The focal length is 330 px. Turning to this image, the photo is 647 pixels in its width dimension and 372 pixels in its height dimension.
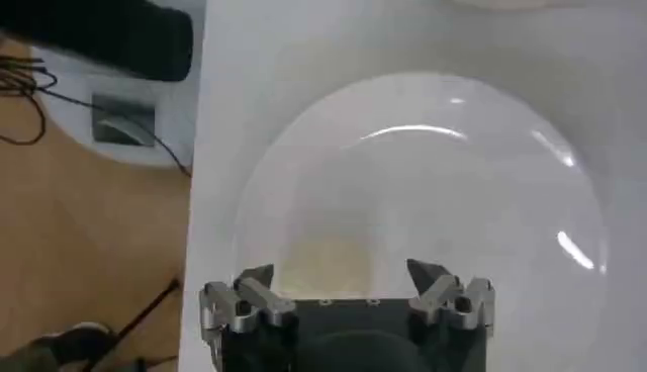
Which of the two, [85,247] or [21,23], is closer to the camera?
[21,23]

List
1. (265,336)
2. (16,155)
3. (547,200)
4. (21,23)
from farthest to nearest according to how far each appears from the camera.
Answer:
(16,155), (21,23), (547,200), (265,336)

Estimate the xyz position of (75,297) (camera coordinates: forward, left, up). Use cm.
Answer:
(111.5, 85.9, -36.6)

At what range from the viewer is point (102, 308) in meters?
1.11

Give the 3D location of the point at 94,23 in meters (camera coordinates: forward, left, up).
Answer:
(0.645, 0.459, 0.331)

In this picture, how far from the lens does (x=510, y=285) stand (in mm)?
292

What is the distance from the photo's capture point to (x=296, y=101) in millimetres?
301

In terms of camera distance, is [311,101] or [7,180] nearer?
[311,101]

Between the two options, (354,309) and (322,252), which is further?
(322,252)

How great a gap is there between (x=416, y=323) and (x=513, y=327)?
228mm

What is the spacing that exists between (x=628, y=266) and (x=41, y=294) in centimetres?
152.3

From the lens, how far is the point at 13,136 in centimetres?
107.7

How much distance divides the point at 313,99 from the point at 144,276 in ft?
3.48

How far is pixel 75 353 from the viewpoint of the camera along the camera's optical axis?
1.05 metres

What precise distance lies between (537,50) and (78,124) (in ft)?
3.21

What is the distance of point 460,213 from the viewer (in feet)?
0.96

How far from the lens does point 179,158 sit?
82.9 centimetres

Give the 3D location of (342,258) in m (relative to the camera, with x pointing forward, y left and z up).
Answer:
(0.301, -0.015, -0.061)

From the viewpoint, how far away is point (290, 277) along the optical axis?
302 mm

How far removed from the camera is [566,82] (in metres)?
0.29

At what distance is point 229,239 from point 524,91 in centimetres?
29.7

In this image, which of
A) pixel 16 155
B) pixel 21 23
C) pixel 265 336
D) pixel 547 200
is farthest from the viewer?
pixel 16 155

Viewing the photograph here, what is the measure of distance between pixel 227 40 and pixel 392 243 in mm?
239
